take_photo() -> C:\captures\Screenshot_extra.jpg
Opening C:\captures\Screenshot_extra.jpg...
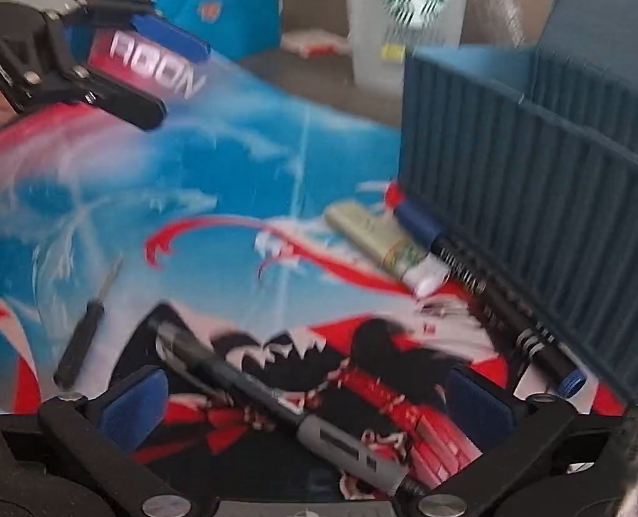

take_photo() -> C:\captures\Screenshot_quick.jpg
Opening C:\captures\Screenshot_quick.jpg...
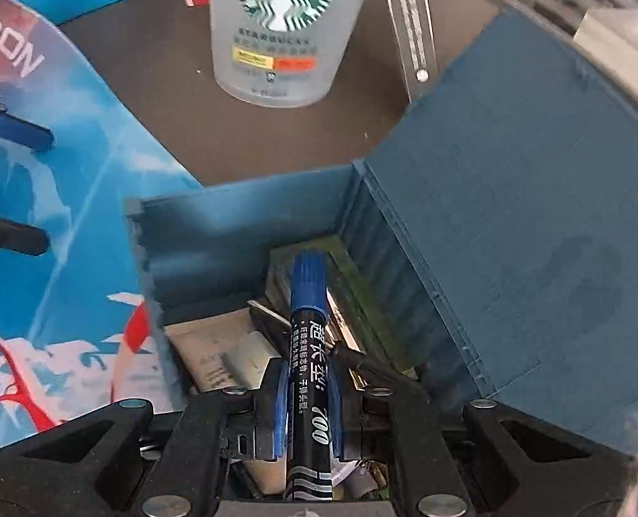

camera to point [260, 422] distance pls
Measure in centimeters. 9.3 centimetres
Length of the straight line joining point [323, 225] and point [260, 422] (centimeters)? 16.0 centimetres
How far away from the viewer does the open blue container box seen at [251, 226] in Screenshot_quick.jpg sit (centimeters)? 22.3 centimetres
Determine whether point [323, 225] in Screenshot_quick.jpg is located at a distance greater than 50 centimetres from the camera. nope
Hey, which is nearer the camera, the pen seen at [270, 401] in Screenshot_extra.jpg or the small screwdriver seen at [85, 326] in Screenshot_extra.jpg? the pen
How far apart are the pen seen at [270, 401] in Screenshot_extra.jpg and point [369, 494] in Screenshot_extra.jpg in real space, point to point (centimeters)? 5.0 centimetres
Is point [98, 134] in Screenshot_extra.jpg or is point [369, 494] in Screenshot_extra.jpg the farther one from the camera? point [98, 134] in Screenshot_extra.jpg
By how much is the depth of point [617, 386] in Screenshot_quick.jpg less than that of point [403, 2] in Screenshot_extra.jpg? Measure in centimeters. 27.4 centimetres
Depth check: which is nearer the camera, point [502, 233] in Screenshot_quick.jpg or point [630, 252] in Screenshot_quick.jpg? point [630, 252] in Screenshot_quick.jpg
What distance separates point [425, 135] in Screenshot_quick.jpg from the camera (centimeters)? 19.2 centimetres
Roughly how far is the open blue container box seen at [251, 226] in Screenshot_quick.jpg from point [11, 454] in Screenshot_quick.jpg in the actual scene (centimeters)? 17.1 centimetres
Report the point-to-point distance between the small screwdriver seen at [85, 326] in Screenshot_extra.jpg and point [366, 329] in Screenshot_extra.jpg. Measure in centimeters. 13.0 centimetres
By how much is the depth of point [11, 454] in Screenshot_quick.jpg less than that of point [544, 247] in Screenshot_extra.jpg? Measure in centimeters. 13.5 centimetres
